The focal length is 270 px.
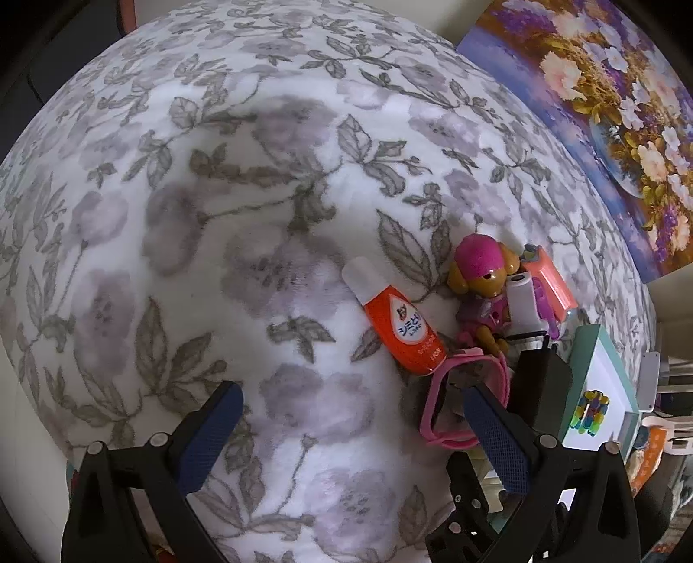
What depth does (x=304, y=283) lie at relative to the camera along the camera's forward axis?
0.146 m

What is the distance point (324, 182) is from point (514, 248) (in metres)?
0.160

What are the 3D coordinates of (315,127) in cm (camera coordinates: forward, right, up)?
(16.2, -2.6, 12.9)

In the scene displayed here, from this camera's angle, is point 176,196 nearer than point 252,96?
Yes

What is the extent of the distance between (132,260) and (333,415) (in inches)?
6.10

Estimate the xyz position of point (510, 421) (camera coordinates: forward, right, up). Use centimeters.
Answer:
(7.3, 5.5, -4.0)

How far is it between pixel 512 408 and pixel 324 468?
115mm

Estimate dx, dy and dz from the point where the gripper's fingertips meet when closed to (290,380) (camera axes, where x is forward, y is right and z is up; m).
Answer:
(0.007, -0.032, -0.006)

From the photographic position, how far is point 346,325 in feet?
0.487

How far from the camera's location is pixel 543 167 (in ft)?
0.686

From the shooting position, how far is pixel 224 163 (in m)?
0.143

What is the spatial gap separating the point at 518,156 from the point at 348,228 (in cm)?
21.1

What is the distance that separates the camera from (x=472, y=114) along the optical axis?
20.9 cm

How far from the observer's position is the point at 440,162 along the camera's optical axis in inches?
7.26

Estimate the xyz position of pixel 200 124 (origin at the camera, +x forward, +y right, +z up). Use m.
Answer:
(0.141, -0.113, 0.136)

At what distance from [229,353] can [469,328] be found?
0.464 feet

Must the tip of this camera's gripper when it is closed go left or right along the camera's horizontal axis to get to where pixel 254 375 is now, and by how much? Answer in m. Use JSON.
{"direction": "left", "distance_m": 0.052}

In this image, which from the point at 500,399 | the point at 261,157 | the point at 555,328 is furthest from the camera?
the point at 555,328

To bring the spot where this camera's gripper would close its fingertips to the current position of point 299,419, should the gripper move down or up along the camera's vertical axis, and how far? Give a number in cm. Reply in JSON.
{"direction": "down", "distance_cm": 2.8}

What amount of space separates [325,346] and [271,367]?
1.26 inches

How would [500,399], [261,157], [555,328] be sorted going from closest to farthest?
[500,399] → [261,157] → [555,328]

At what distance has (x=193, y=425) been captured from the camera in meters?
0.071

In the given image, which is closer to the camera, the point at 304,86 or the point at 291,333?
the point at 291,333

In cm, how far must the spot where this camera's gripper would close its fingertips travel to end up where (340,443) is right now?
4.6

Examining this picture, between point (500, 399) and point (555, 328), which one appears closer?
point (500, 399)

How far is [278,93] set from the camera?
0.520ft

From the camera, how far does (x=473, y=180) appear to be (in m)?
0.190
